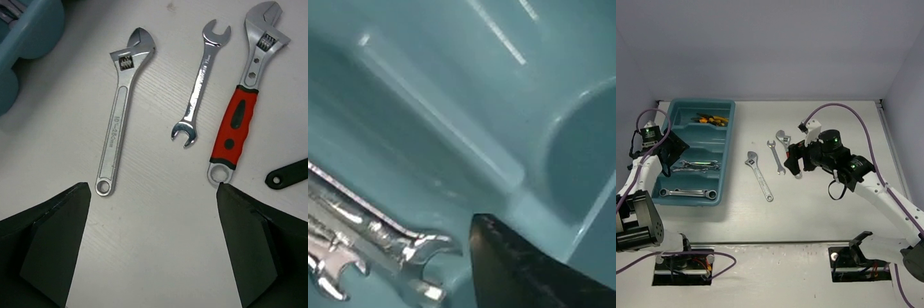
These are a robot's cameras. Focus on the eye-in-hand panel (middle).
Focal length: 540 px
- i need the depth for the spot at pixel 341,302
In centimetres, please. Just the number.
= 25.6
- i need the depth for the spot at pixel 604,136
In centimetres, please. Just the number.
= 30.2
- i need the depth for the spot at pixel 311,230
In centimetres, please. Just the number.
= 23.6
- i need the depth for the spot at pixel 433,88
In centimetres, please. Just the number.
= 18.4
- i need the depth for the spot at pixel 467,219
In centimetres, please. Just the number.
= 27.5
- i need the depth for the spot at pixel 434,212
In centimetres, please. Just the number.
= 27.0
